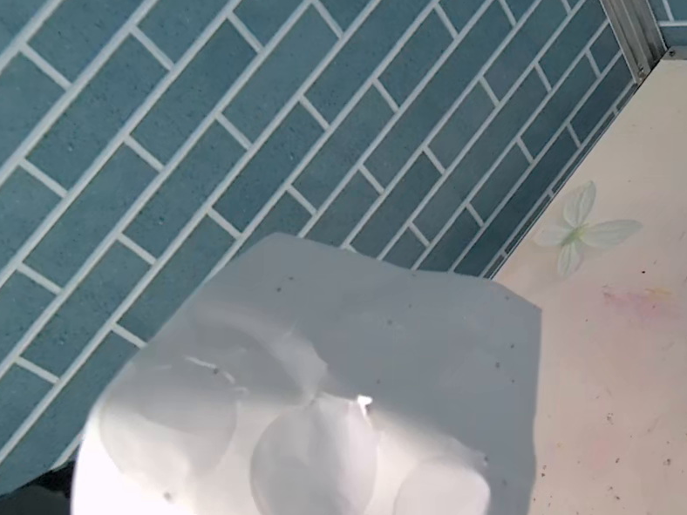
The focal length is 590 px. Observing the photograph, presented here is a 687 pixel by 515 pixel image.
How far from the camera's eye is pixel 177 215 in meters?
0.549

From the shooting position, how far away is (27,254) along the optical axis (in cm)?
51.0

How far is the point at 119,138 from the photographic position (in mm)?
518

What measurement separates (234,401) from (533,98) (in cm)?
64.6

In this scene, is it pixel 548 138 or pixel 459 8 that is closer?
pixel 459 8

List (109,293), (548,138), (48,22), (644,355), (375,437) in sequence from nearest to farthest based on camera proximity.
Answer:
(375,437) < (644,355) < (48,22) < (109,293) < (548,138)

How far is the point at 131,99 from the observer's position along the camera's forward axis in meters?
0.515

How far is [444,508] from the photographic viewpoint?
82 millimetres

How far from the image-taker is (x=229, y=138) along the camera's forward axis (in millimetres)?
552

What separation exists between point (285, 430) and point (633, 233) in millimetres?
523

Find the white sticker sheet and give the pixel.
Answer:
(336, 387)

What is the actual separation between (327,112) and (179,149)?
0.137 metres

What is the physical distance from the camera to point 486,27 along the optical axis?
62.6cm

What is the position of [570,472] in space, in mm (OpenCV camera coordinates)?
(180, 159, 427)

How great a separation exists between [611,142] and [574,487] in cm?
37.0

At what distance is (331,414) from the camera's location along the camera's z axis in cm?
9.1

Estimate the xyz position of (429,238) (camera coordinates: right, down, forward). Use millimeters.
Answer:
(101, -16, 658)

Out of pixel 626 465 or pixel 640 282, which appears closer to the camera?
pixel 626 465
